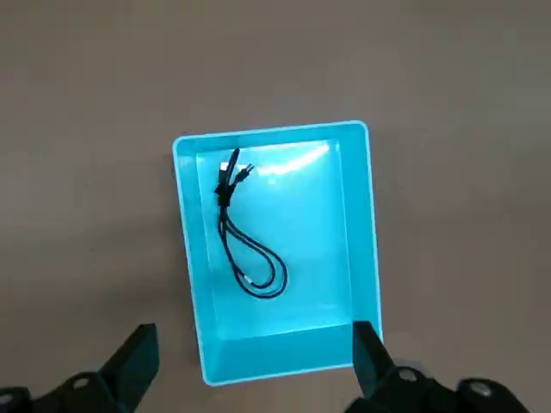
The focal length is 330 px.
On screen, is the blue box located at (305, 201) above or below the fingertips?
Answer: Above
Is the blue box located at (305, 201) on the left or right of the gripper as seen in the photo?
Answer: Right
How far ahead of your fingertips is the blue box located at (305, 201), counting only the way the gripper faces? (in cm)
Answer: About 36.5 cm
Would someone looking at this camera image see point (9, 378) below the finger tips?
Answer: Yes
